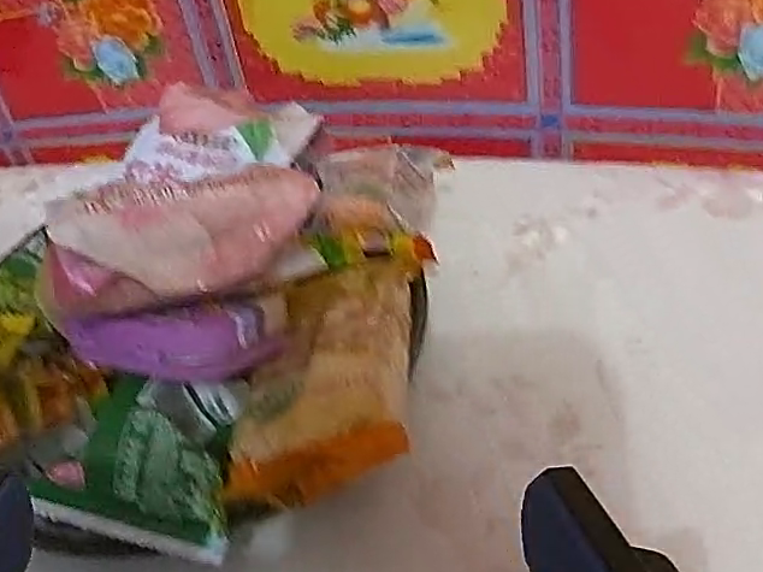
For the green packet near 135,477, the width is 1.7 inches.
